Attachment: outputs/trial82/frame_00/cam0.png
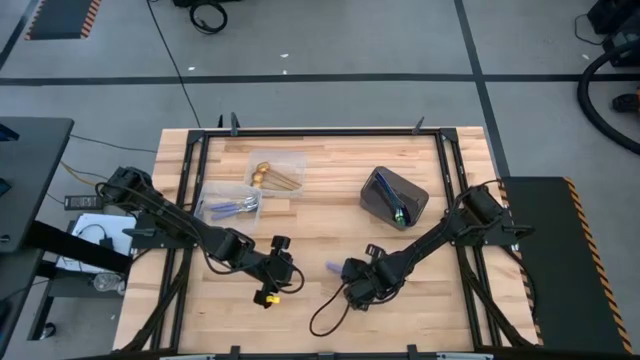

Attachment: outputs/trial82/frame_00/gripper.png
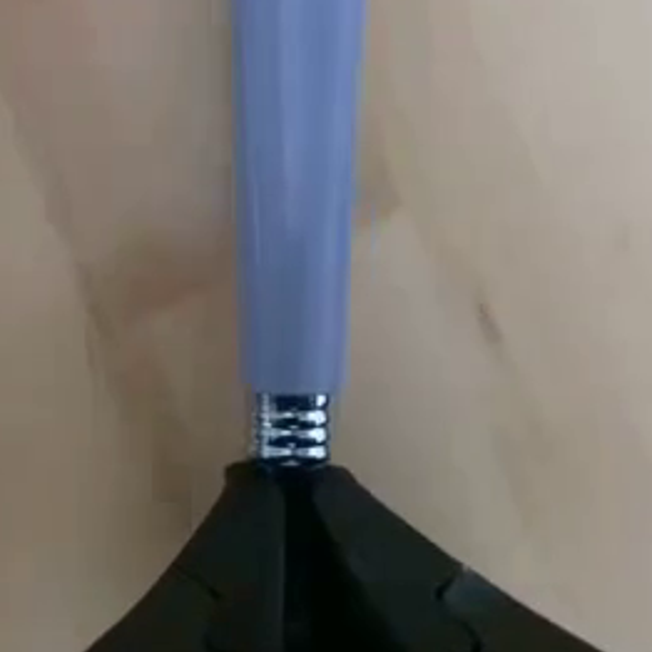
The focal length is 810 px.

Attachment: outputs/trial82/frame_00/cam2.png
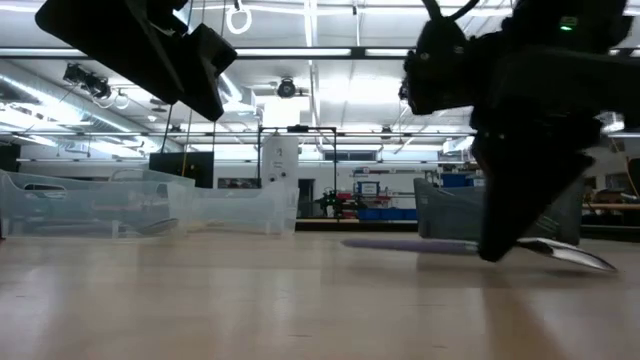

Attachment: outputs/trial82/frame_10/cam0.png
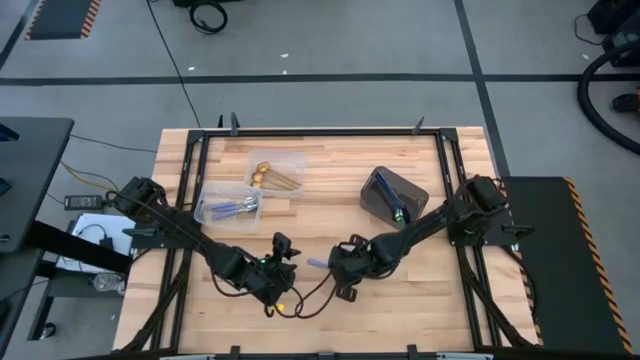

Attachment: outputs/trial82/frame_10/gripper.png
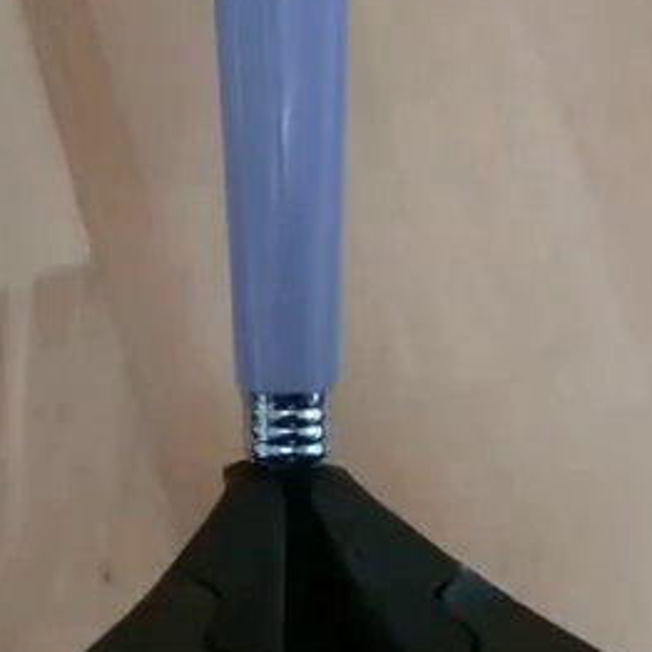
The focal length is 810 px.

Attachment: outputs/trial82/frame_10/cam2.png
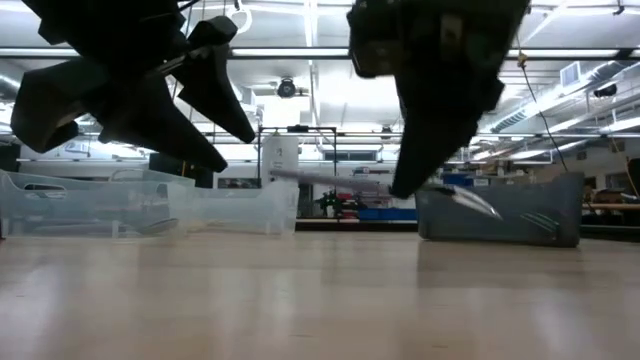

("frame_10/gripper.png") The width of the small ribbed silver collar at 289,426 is 1.0 centimeters.
